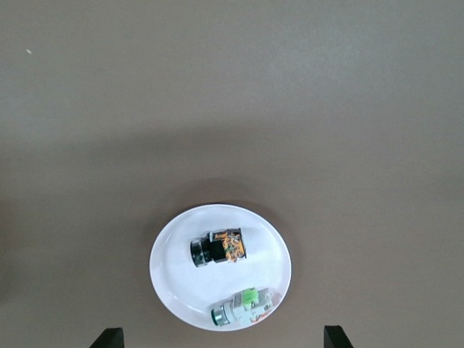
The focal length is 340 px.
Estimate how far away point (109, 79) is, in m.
0.39
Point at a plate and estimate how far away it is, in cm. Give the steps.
Pixel: (190, 289)
Edge pixels: (149, 267), (290, 267)
Apparent span = 290 - 149 = 141 px
Actual span ≈ 18.4 cm
Depth = focal length · actual span / apparent span = 340 · 18.4 / 141 = 44.4 cm
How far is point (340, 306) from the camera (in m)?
0.48
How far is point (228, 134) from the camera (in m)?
0.41
